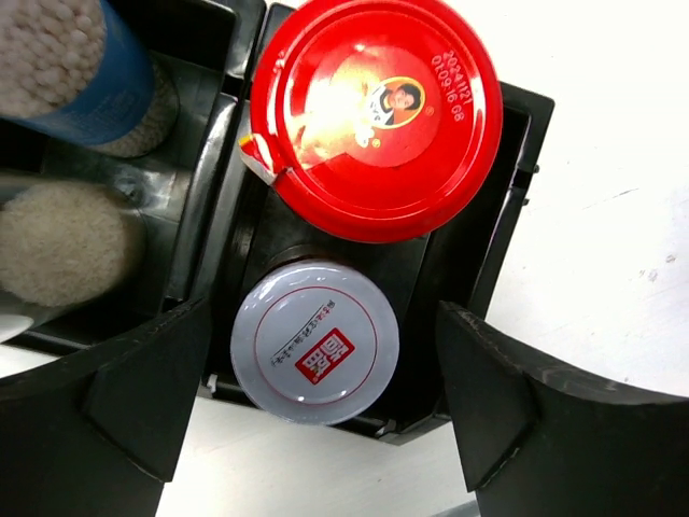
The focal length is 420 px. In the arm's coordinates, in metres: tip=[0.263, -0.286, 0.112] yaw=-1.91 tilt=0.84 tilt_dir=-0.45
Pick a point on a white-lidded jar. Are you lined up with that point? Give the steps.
White-lidded jar: pixel (314, 340)
Spot straight below the gripper: (321, 310)
Offset right in the image ≈ -0.004 m
Offset up in the image ≈ -0.008 m
Image right, in the arm's axes = (cos(yaw), sin(yaw)) = (cos(-1.91), sin(-1.91)) = (-0.333, -0.943)
Image up, in the arm's axes = (-sin(yaw), cos(yaw)) = (0.943, -0.333)
Move = offset right × image right + offset up × image up = -0.004 × (-0.333, -0.943) + (-0.008) × (0.943, -0.333) = (-0.006, 0.006) m
Target = tip + move = (0.263, -0.286) + (-0.006, 0.006) = (0.257, -0.280) m
Distance to move = √((-0.006)² + 0.006²) = 0.008 m
Lined up (within 0.02 m)? 0.008 < 0.02, so yes
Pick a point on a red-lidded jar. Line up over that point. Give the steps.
Red-lidded jar: pixel (377, 108)
Spot straight below the gripper: (321, 310)
Offset right in the image ≈ 0.011 m
Offset up in the image ≈ 0.057 m
Image right, in the arm's axes = (cos(yaw), sin(yaw)) = (cos(-1.91), sin(-1.91)) = (-0.333, -0.943)
Image up, in the arm's axes = (-sin(yaw), cos(yaw)) = (0.943, -0.333)
Move = offset right × image right + offset up × image up = 0.011 × (-0.333, -0.943) + 0.057 × (0.943, -0.333) = (0.050, -0.029) m
Target = tip + move = (0.263, -0.286) + (0.050, -0.029) = (0.313, -0.315) m
Distance to move = √(0.050² + (-0.029)²) = 0.058 m
Lined up already (within 0.02 m)? 0.058 ≥ 0.02, so no
